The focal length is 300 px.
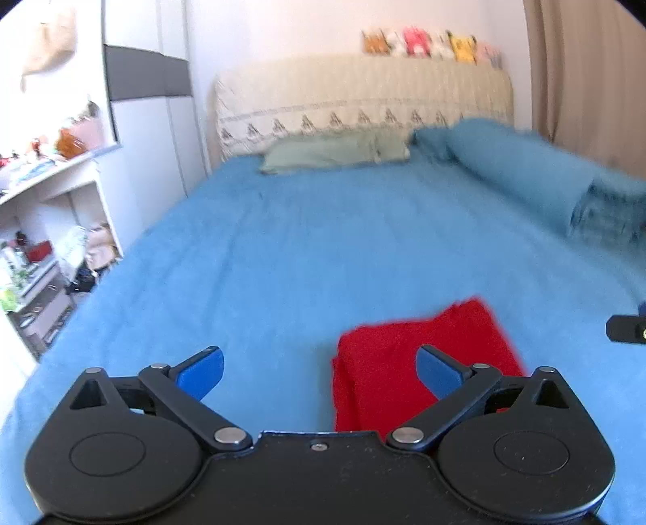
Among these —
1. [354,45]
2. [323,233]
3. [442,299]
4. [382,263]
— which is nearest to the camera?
[442,299]

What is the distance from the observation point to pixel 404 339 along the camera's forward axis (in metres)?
0.351

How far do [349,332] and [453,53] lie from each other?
1818 millimetres

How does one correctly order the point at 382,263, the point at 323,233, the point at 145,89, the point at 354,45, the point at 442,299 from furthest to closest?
the point at 354,45 > the point at 145,89 > the point at 323,233 > the point at 382,263 > the point at 442,299

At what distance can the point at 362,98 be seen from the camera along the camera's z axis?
1425 millimetres

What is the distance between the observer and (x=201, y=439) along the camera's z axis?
59 mm

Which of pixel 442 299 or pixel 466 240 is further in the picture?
pixel 466 240

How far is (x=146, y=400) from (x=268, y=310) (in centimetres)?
35.7

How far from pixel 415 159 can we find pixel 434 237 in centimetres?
82.4

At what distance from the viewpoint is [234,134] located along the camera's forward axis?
152.2 cm

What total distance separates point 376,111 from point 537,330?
4.938ft

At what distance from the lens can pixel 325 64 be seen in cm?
134.1

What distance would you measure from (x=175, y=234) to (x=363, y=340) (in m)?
0.610

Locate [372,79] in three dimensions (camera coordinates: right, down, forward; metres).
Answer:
(0.279, -1.123, 1.371)

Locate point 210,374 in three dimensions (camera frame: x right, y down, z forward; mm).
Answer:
(-49, 41, 119)

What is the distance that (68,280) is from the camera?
0.816 metres

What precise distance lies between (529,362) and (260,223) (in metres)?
0.653

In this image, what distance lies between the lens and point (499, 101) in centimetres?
136.3

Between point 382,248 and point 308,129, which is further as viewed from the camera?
point 308,129

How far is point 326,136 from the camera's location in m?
1.287

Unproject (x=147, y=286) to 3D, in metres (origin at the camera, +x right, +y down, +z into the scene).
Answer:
(-0.350, 0.011, 0.519)

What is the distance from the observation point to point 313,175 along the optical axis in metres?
1.097

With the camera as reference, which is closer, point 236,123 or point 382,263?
point 382,263
